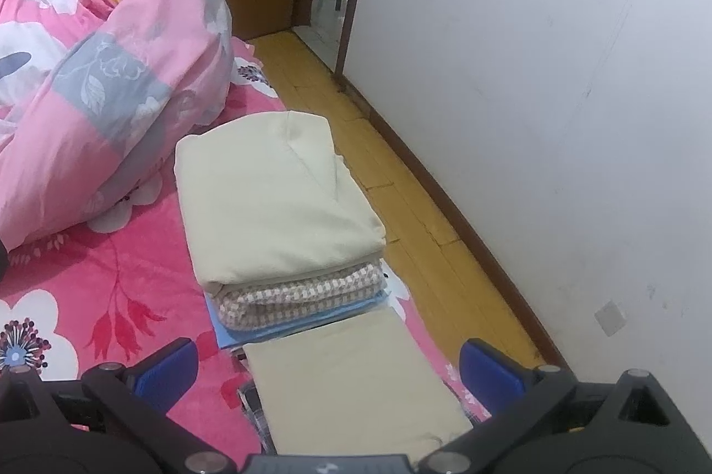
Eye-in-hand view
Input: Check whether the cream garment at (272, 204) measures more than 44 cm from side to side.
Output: no
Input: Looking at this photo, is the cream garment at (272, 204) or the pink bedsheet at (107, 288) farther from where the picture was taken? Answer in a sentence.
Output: Checking the cream garment at (272, 204) against the pink bedsheet at (107, 288), the farther from the camera turns out to be the pink bedsheet.
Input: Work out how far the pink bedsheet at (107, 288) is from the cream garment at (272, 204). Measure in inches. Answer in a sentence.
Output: Going straight from the pink bedsheet at (107, 288) to the cream garment at (272, 204) covers 13.6 in.
